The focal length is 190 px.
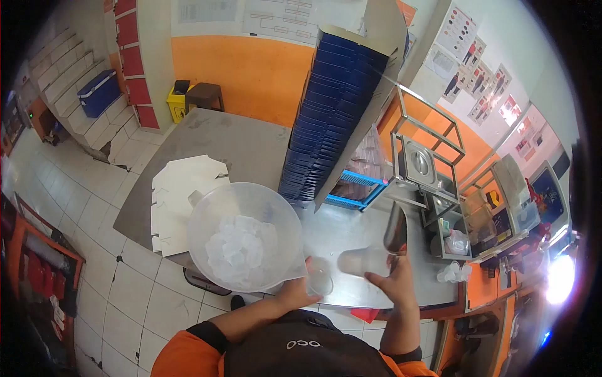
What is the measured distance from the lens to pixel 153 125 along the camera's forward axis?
151.2cm

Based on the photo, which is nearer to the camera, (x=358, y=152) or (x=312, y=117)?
(x=312, y=117)

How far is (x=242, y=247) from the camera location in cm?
39.8

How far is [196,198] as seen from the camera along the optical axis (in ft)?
1.141

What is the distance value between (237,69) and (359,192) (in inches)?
60.04

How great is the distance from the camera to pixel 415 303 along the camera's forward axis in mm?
252

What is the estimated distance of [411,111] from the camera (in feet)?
4.352

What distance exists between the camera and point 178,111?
1.654 metres

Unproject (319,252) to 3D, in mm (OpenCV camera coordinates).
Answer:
(97, 206, 581)

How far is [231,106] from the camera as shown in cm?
175.0

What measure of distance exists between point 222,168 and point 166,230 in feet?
0.994

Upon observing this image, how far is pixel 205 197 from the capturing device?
335 millimetres

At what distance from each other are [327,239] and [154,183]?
658 mm

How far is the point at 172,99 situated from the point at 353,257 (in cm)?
194.0

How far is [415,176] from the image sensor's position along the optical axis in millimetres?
515

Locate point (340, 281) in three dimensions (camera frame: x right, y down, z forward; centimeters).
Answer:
(16.0, 29.1, 53.6)

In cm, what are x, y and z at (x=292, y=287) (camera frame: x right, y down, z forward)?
(0.8, 22.3, 38.9)

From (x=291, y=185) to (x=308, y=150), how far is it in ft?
0.510

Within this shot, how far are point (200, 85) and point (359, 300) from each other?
2061 mm
